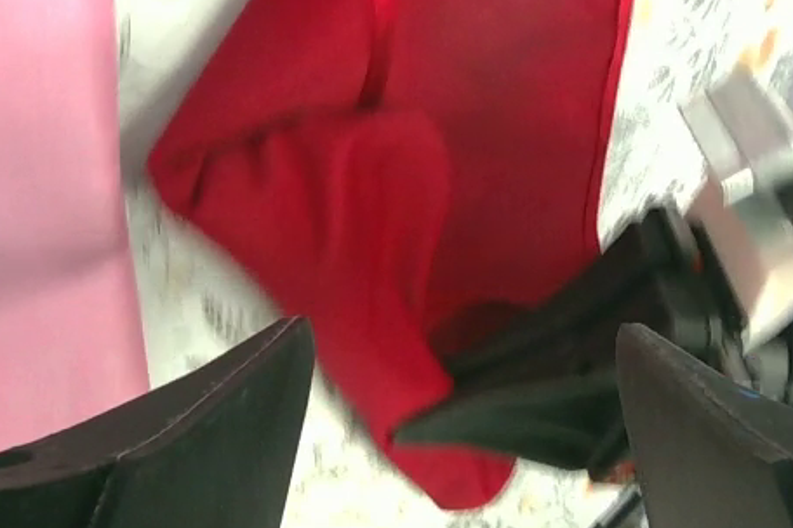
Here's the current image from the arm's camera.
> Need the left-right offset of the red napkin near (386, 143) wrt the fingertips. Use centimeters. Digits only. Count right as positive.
-2.5
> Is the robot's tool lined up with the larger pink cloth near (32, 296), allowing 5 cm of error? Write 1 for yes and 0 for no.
0
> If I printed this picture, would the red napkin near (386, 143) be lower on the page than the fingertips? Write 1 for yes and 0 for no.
0
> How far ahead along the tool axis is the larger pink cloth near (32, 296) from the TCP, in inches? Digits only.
0.4
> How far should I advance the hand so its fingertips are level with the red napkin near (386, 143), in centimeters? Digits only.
8.6
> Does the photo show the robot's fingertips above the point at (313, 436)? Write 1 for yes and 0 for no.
1
